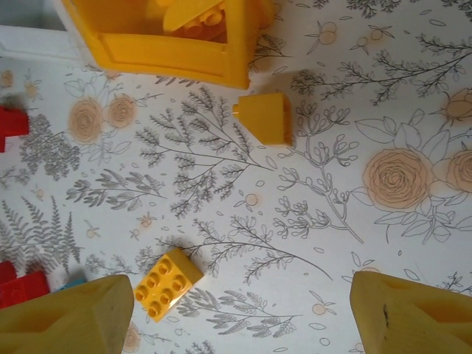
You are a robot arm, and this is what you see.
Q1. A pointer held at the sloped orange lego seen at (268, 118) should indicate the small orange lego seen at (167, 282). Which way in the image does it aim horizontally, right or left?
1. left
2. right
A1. 1.

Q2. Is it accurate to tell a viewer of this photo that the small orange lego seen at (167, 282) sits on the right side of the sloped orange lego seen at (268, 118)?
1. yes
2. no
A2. 2.

